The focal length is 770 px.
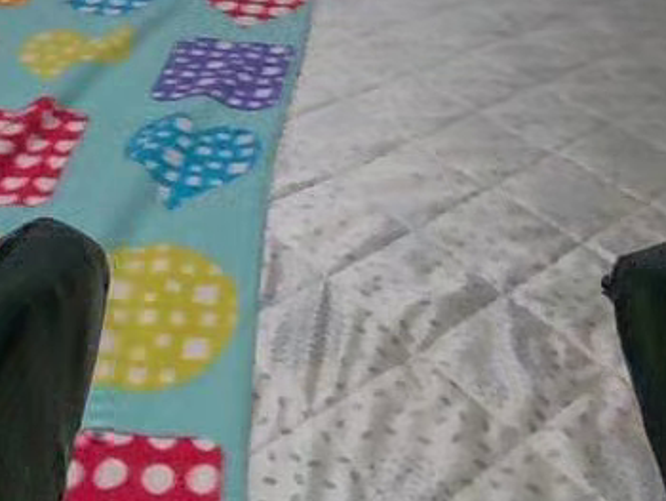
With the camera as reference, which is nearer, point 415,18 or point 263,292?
point 263,292

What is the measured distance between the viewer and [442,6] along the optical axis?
3.247 feet

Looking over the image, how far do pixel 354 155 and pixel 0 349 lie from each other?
26.62 inches

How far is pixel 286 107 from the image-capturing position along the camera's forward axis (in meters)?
0.777

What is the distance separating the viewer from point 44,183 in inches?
25.61

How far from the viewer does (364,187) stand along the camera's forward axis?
2.287ft

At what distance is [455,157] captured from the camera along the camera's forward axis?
0.745 m

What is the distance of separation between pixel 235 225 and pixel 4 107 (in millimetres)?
279

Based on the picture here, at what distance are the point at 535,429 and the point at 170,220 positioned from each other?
0.322 metres

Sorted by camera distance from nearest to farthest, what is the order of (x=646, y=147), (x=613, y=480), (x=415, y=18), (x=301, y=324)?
(x=613, y=480)
(x=301, y=324)
(x=646, y=147)
(x=415, y=18)

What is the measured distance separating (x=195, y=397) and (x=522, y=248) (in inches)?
11.93

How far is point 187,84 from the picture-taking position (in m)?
0.788

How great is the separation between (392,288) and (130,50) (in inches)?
16.71

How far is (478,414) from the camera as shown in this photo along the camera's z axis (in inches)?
20.74

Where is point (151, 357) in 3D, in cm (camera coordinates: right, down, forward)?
(-12.4, 7.3, 52.8)

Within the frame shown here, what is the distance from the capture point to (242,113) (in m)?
0.760

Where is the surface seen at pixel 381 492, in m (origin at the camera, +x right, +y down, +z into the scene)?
(0.029, 0.147, 0.477)

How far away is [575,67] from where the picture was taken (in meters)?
0.898

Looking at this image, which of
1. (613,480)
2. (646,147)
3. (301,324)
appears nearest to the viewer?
(613,480)

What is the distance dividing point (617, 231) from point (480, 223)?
11.9cm

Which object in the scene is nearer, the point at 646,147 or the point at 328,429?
the point at 328,429

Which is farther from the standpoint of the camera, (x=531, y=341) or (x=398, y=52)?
(x=398, y=52)

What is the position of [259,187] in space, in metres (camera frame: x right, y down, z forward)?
(-0.064, -0.055, 0.677)
